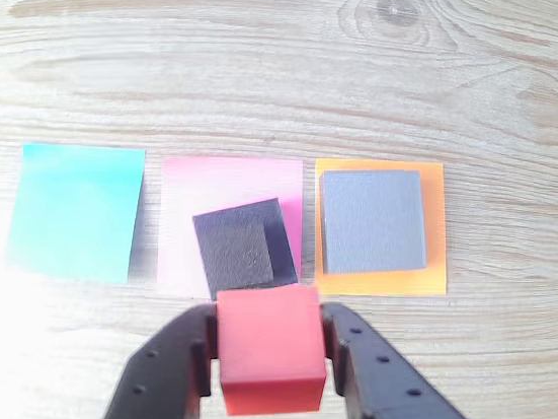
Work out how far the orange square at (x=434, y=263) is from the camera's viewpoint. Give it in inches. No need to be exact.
Depth: 12 in.

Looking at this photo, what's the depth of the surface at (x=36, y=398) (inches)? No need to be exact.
12 in from the camera.

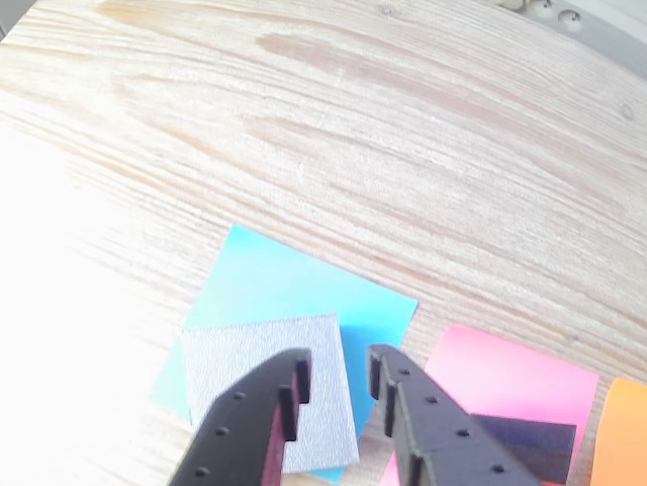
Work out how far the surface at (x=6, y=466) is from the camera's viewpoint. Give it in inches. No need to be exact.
Depth: 9 in.

